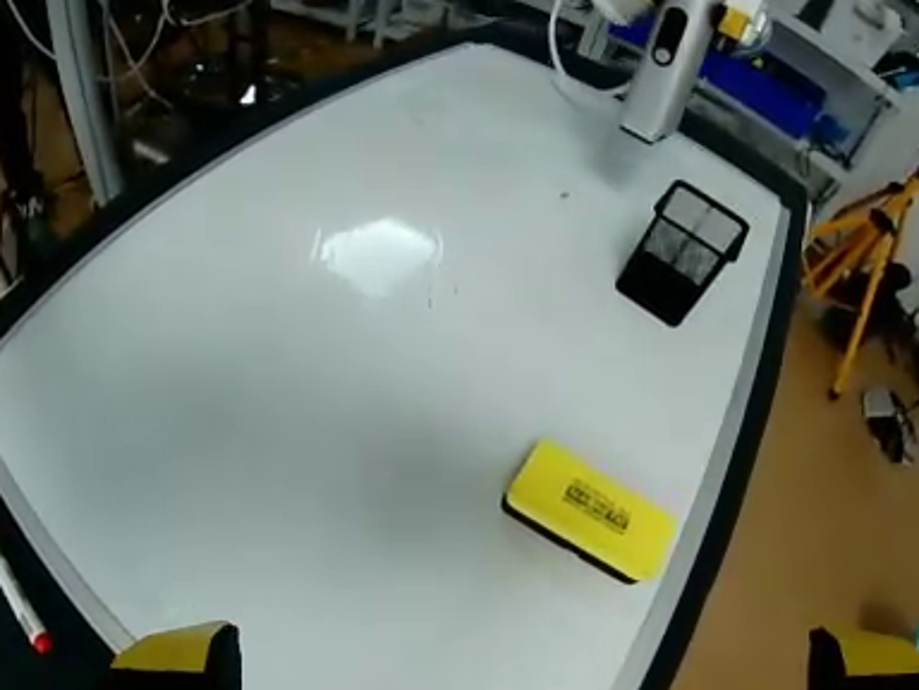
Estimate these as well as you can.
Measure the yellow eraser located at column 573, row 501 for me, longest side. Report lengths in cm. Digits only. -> 11
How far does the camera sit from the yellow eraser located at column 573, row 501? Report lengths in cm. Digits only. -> 31
